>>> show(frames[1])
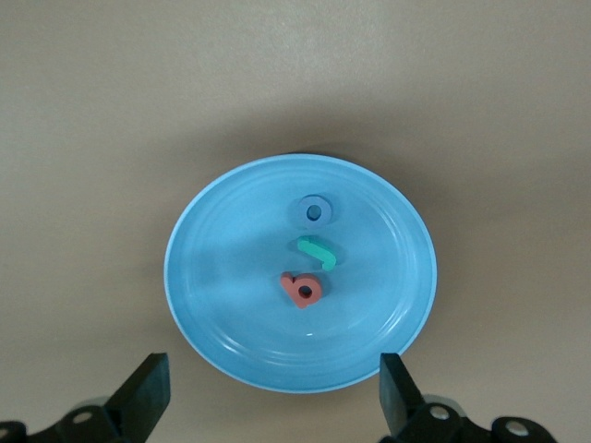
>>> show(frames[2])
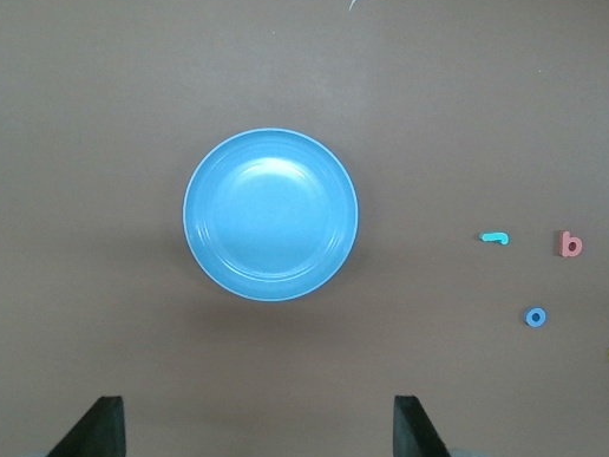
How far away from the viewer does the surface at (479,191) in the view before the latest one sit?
approx. 25.9 centimeters
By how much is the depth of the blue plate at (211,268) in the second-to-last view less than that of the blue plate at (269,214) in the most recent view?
26.2 centimeters
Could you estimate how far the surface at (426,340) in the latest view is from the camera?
approx. 58.1 centimeters
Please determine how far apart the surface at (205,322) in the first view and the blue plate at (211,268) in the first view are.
approx. 4.6 centimeters
